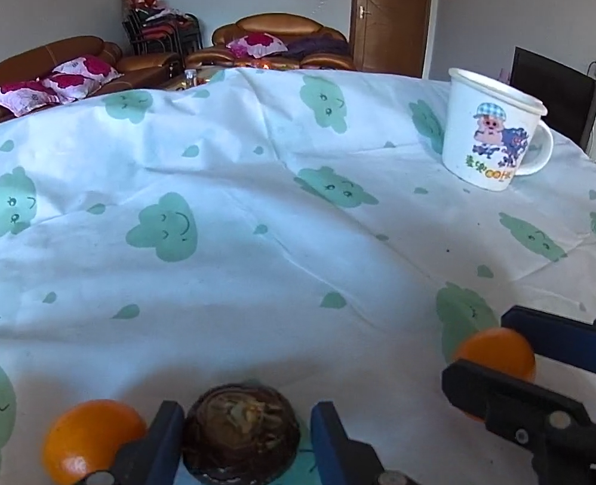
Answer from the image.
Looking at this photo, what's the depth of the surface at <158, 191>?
approximately 243 millimeters

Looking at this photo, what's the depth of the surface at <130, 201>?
approximately 239 millimeters

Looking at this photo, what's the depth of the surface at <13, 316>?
approximately 147 millimeters

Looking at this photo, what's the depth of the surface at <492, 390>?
approximately 98 millimeters

